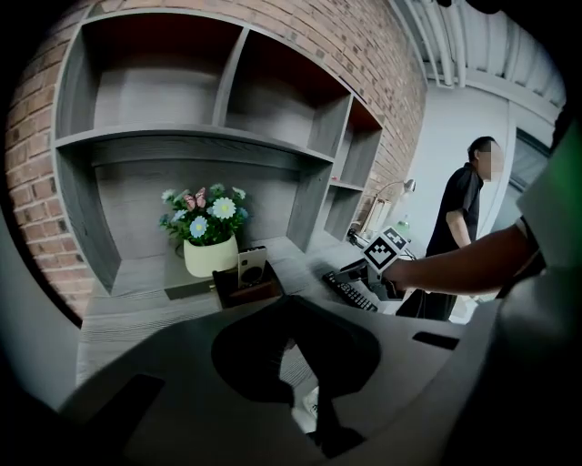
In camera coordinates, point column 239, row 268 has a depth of 18.3cm.
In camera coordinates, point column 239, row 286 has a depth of 20.3cm.
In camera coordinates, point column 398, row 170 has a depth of 106.5cm.
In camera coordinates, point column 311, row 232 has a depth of 47.4cm.
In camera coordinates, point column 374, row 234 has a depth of 81.6cm.
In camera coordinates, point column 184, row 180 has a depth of 28.6cm.
